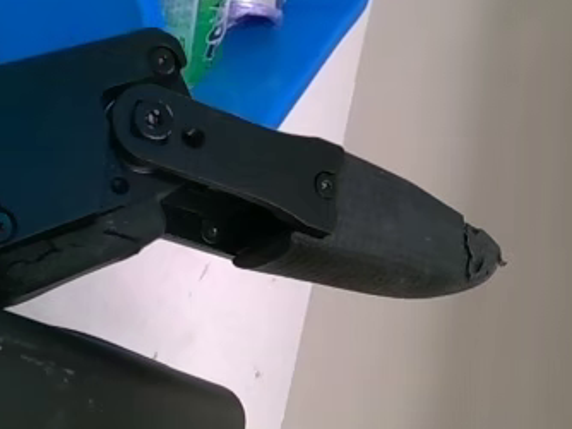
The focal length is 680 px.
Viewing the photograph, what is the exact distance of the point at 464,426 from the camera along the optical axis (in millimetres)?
484

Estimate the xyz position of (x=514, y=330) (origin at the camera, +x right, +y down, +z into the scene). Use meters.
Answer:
(0.156, 0.080, 0.488)

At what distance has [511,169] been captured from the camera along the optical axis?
52.1 centimetres

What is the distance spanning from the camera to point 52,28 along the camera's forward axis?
21.3 cm

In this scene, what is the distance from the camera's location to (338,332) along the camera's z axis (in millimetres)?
541

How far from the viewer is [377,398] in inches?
20.21

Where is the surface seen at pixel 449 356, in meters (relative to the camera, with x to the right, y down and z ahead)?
(0.116, 0.102, 0.502)

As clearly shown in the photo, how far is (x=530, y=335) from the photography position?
48.3 cm

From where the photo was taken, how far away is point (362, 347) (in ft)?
1.736

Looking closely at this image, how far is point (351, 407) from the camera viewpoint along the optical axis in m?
0.520

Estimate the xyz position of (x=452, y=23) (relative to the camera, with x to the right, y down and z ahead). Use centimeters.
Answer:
(13.5, -15.7, 57.6)

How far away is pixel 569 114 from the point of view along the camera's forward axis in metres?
0.515
